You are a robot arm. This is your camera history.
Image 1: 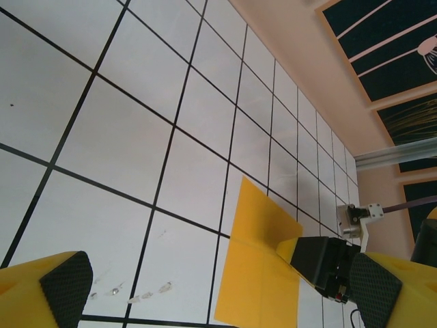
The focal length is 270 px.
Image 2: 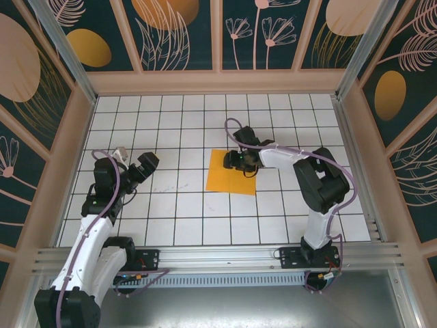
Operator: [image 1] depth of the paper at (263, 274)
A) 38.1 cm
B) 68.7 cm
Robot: A) 38.1 cm
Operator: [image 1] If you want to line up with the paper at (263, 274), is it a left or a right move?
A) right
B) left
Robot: A) right
